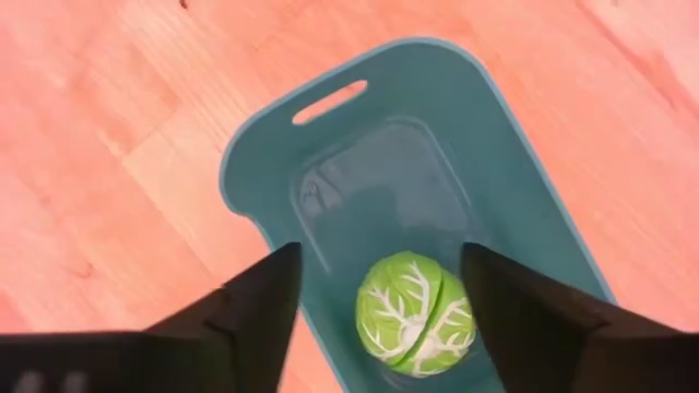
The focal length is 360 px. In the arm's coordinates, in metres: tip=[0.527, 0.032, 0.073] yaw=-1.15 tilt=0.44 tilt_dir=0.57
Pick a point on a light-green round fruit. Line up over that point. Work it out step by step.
Light-green round fruit: at (415, 318)
Spot straight below the gripper: (383, 253)
Gap right in the picture ≈ 0.011 m
Gap up in the picture ≈ -0.024 m
Picture right, in the arm's axes = (cos(yaw), sin(yaw)) = (cos(-1.15), sin(-1.15)) = (0.408, -0.913)
Picture up, in the arm's axes = (-sin(yaw), cos(yaw)) = (0.913, 0.408)
Move = gap right * picture right + gap up * picture up = 0.011 * (0.408, -0.913) + (-0.024) * (0.913, 0.408) = (-0.017, -0.020) m
Target = tip + move = (0.527, 0.032) + (-0.017, -0.020) = (0.510, 0.012) m
Distance to move = sqrt((-0.017)^2 + (-0.020)^2) = 0.026 m
Lined up before the move (within 0.02 m)? 0.026 >= 0.02, so no
